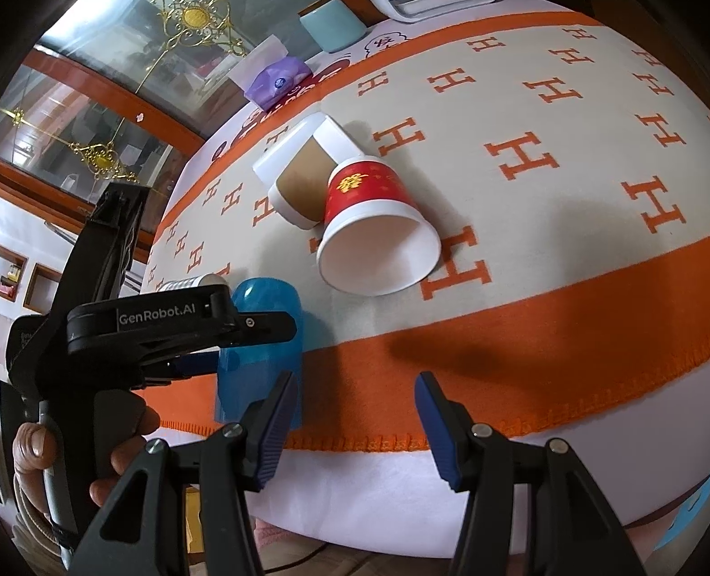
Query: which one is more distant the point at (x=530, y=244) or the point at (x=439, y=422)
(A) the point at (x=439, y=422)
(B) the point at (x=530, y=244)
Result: B
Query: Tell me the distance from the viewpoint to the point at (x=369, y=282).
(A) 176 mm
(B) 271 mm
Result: A
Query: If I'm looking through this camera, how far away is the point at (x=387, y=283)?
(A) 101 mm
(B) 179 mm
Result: B
